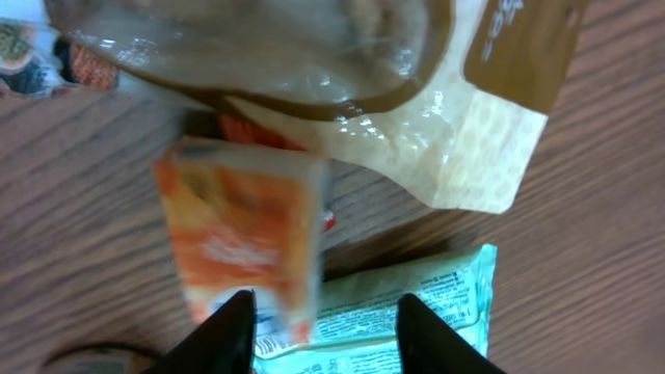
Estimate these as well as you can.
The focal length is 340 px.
the orange pack located at [241, 193] target offset from the fingertips: Left by 2.6 cm; up by 2.7 cm; forward by 1.8 cm.
